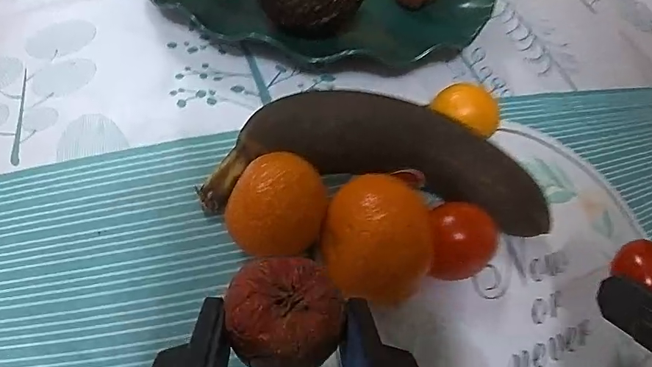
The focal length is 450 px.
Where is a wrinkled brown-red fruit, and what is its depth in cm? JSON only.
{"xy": [284, 316], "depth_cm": 10.4}
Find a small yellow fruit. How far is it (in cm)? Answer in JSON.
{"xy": [466, 107], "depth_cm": 19.4}
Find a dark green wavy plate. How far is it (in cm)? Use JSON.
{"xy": [457, 24], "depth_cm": 24.0}
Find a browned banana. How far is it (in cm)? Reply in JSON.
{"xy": [398, 149], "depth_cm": 17.8}
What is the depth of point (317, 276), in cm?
11.2
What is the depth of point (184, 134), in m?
0.205
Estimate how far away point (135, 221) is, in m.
0.182
